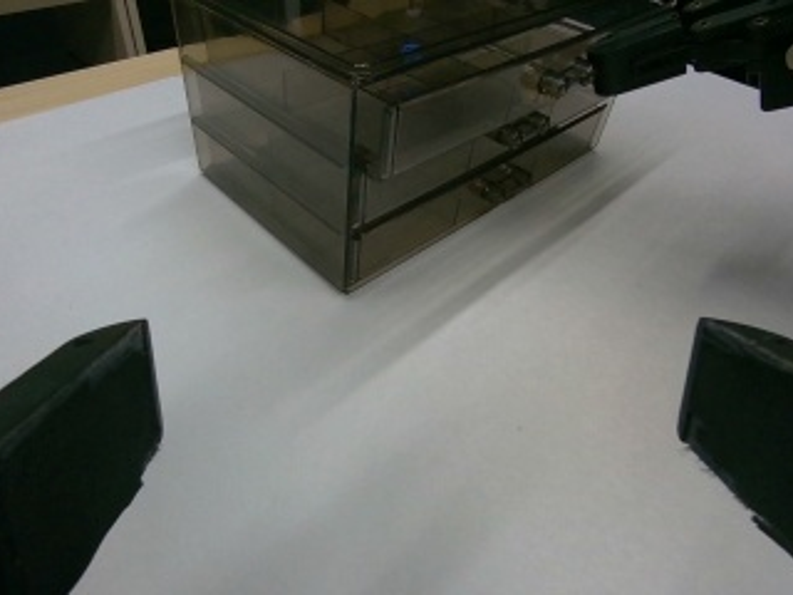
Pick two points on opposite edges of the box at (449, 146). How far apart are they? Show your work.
Real size ≈ 25.8 cm
Endpoints: (197, 146), (593, 146)
Apparent size = 593 - 197 = 396 px
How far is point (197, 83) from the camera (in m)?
0.271
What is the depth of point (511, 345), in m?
0.249
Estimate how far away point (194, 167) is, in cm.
32.7
